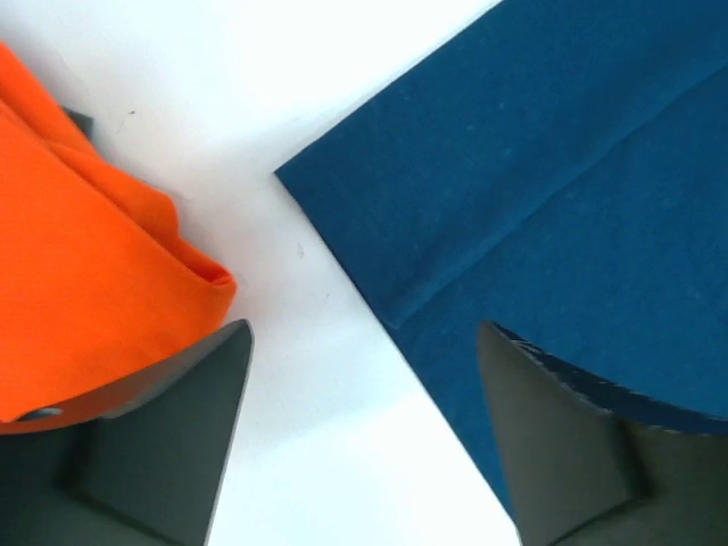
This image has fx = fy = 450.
[request] From the jaws, how far left or right is the navy t-shirt at [546, 193], in meters? Number only. Positive means right.
[reply] 0.088
[request] How far does the orange t-shirt at [92, 295] sit to either side of the jaws, in meters? Number only. Use signs: + is right.
[reply] -0.108
[request] Please report the distance between the lens and the orange t-shirt at [92, 295]. Report lengths in meters. Number only.
[reply] 0.177
[request] Forward distance along the tool axis, fingertips to the navy t-shirt at [546, 193], in meters? Number only.
[reply] 0.088
